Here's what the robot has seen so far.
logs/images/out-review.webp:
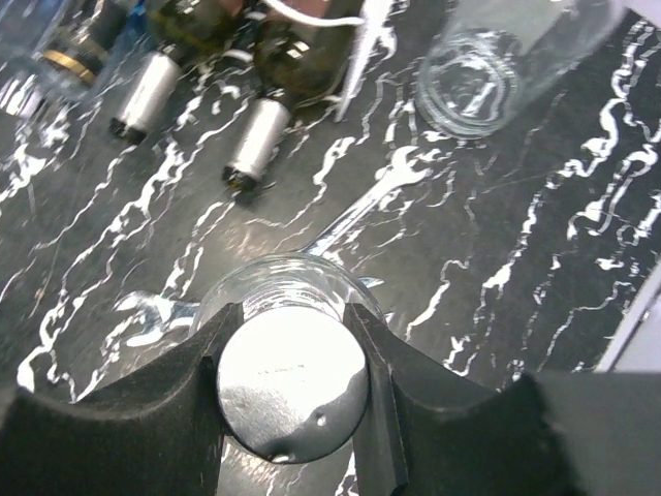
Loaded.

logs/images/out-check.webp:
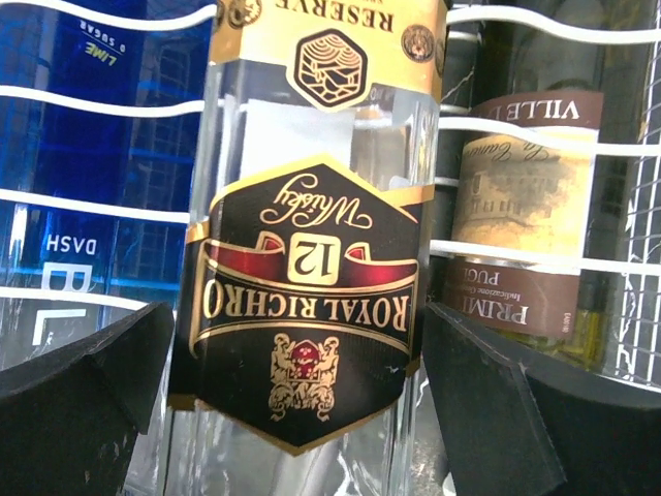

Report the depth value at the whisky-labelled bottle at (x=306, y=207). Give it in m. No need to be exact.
0.11 meters
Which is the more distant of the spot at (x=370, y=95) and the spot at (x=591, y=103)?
The spot at (x=591, y=103)
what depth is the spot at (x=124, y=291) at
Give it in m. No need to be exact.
0.27 meters
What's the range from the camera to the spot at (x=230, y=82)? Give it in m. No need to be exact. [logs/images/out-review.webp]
0.39 meters
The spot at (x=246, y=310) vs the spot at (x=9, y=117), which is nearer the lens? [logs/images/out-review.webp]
The spot at (x=246, y=310)
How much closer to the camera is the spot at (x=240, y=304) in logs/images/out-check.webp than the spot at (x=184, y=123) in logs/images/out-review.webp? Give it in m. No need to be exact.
0.28 meters
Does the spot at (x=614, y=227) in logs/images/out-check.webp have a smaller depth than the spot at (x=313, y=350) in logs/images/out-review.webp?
No
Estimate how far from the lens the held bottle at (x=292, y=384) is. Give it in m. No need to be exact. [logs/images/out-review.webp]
0.10 meters
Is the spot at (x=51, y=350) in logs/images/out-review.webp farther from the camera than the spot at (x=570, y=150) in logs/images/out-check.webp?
Yes
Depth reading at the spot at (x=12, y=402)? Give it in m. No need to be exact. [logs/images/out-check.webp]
0.07 meters
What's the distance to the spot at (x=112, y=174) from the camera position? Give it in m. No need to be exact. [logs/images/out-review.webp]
0.37 meters
